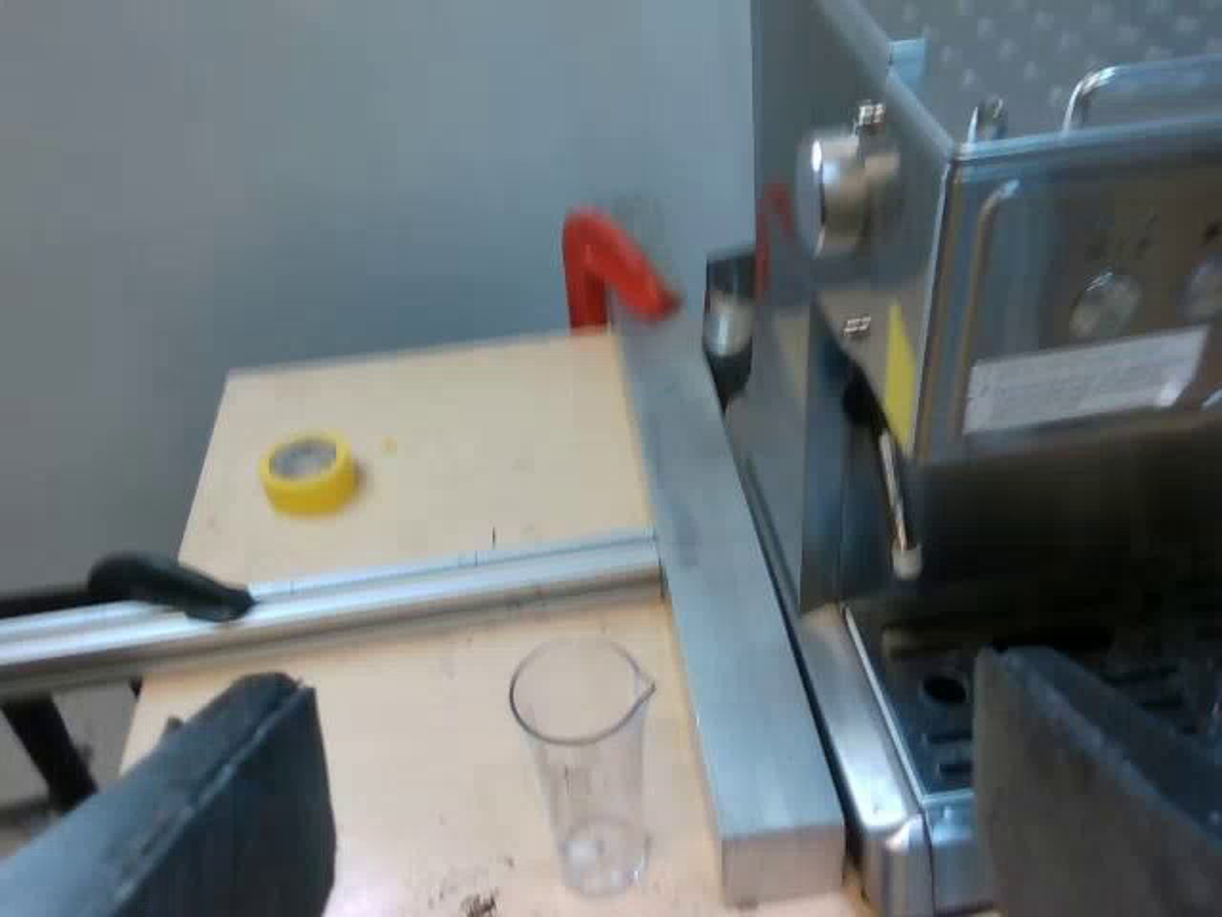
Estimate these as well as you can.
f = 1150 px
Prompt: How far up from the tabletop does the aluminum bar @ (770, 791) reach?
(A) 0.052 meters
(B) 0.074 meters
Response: A

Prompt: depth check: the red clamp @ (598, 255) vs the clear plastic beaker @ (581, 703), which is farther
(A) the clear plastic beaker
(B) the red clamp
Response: B

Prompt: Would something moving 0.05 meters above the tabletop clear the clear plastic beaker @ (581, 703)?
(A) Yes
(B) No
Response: B

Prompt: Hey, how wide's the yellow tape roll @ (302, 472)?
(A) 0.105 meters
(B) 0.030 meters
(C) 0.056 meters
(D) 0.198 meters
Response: C

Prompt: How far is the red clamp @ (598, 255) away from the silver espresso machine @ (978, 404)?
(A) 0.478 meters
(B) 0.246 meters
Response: A

